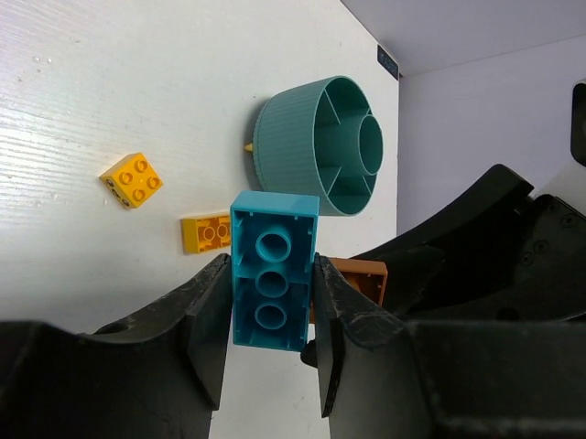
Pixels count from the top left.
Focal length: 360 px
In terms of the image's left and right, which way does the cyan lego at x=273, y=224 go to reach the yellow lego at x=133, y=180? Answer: Left.
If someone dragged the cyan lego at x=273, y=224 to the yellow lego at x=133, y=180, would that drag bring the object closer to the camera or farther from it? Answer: Farther.
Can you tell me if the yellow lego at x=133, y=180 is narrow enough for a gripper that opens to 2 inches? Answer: Yes.
